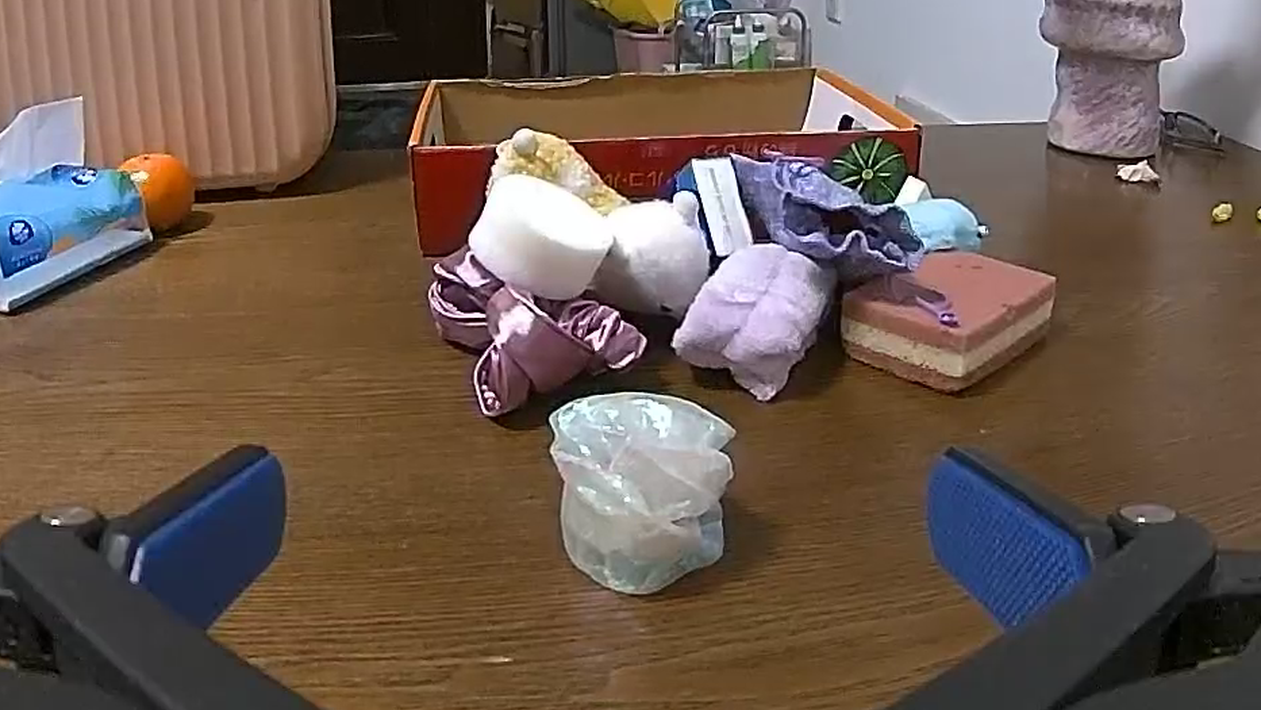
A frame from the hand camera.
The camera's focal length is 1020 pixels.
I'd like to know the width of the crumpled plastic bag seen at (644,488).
5.3cm

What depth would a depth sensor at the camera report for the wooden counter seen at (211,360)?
48.9cm

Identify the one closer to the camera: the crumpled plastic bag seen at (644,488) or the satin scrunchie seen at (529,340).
The crumpled plastic bag

